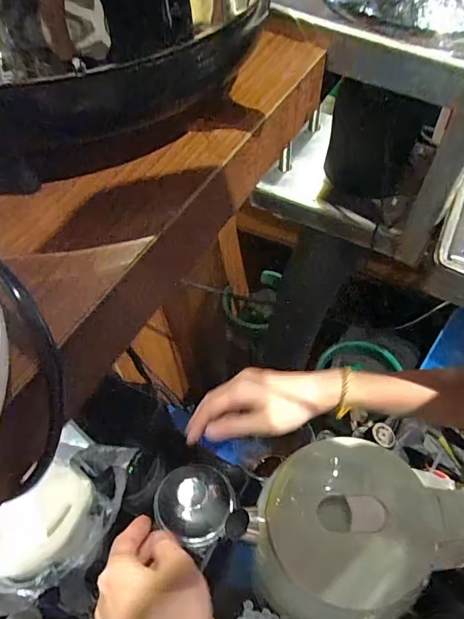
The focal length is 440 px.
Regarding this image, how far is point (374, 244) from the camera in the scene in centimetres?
36.6

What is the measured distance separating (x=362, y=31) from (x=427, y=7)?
3.5 centimetres

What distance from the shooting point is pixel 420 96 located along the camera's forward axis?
0.27 m

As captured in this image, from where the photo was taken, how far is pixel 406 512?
1.025ft

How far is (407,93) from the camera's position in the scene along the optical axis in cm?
27.6

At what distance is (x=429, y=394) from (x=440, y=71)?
0.835 ft

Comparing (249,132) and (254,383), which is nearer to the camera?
(249,132)

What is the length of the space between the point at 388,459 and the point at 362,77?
0.27 meters

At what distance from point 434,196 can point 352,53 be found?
0.347 ft

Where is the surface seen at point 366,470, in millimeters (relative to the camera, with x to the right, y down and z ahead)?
(113, 136, 341)

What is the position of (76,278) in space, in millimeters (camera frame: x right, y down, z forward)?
(-55, -9, 168)

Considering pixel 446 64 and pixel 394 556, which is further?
pixel 394 556

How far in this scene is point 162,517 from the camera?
0.50 metres

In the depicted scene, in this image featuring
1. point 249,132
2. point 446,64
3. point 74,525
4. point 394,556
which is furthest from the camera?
point 74,525

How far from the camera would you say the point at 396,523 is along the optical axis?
0.31 m

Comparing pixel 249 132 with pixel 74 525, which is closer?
pixel 249 132

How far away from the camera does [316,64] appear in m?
0.28

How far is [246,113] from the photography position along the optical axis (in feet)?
0.77

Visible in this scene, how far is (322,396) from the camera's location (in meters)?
0.40

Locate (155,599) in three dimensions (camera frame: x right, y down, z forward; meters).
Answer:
(-0.042, 0.164, 0.229)

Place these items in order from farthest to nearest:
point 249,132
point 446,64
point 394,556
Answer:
point 394,556
point 446,64
point 249,132

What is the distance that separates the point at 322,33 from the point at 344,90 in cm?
3.8

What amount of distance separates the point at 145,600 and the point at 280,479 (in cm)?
15.4
